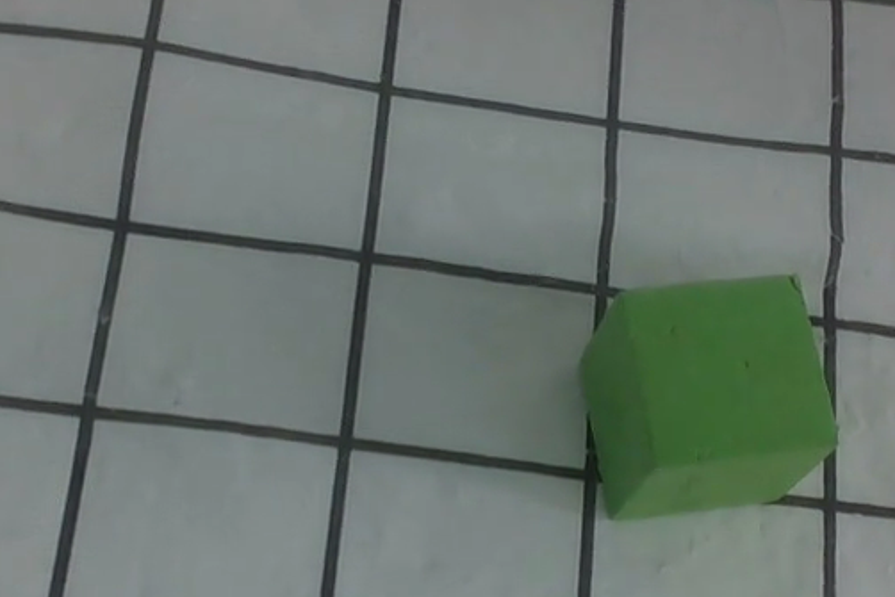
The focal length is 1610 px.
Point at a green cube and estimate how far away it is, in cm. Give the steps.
Location: (708, 394)
Endpoints: (587, 411), (826, 380)
Size in pixels = √((826 − 587)² + (411 − 380)²) = 241 px
Real size ≈ 4.5 cm
Distance from the camera = focal length × real size / size in pixels = 1610 × 4.5 / 241 = 30.1 cm
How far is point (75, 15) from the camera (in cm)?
32.9
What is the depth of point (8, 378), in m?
0.300
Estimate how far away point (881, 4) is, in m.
0.363
